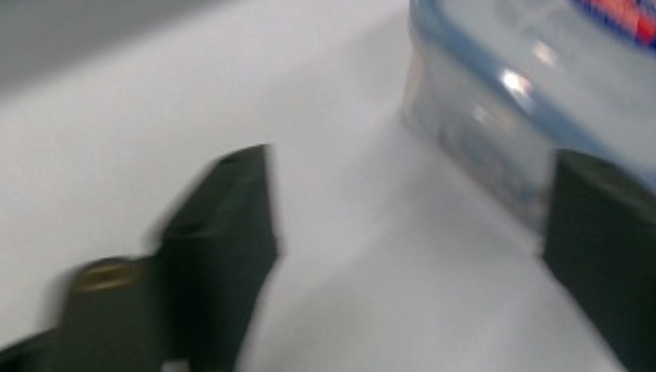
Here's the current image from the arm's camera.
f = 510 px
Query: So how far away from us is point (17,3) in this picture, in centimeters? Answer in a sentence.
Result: Point (17,3) sits 19.0 centimetres from the camera.
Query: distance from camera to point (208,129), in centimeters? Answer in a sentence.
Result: From the look of it, point (208,129) is 16.6 centimetres from the camera.
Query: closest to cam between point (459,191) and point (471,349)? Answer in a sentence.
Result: Looking at point (459,191) and point (471,349), what sits nearer the lens is point (471,349).
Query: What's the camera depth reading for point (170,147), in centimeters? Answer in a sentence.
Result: In this image, the depth of point (170,147) is roughly 16.1 centimetres.
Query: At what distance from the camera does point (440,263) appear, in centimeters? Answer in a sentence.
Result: Measured from the camera, point (440,263) is 14.4 centimetres away.
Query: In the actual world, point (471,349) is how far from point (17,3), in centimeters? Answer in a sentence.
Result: In the real scene, point (471,349) and point (17,3) are separated by 19.3 centimetres, point to point.
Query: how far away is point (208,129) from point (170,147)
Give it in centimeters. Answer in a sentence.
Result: Point (208,129) lies at a distance from point (170,147) of about 1.3 centimetres.
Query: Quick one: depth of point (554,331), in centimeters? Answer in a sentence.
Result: Measured from the camera, point (554,331) is 13.4 centimetres away.
